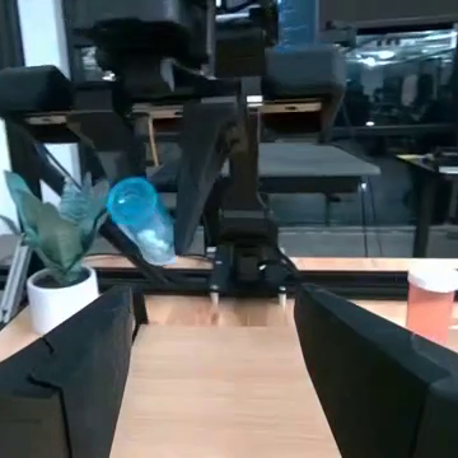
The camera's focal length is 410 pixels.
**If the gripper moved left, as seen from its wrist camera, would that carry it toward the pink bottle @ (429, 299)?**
no

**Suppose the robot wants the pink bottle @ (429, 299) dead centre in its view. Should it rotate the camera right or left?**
right

